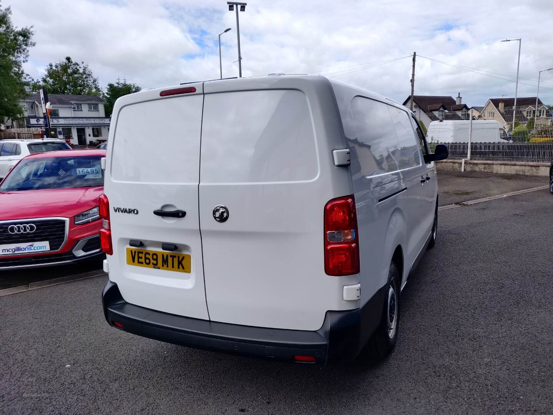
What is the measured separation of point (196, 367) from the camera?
128 inches

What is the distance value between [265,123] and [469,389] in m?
2.13

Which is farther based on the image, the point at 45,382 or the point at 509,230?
the point at 509,230

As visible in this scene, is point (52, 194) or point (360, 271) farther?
point (52, 194)

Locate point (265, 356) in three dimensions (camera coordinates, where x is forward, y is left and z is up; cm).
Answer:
(246, 6, -84)

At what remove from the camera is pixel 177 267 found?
2773mm

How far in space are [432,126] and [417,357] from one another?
22208 mm

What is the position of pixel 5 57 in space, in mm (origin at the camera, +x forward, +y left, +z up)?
(35594, 21925, 12184)

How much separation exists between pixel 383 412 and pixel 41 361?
2561 millimetres

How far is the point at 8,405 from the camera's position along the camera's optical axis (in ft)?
9.21

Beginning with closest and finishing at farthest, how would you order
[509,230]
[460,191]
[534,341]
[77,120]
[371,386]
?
[371,386] → [534,341] → [509,230] → [460,191] → [77,120]

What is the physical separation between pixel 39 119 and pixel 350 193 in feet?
243

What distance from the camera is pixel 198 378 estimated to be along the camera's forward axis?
10.2ft

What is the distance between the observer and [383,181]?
295cm

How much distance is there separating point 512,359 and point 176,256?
8.26 ft

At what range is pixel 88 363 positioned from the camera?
10.9ft

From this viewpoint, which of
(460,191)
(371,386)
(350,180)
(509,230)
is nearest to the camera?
(350,180)

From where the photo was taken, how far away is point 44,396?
2.90 m

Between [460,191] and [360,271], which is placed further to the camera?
[460,191]

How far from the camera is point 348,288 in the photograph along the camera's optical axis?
2.42 metres

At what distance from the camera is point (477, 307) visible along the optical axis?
4219 millimetres

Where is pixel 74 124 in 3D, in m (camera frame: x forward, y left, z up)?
(66.00, 30.33, 12.49)

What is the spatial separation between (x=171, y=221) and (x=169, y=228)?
0.05 meters
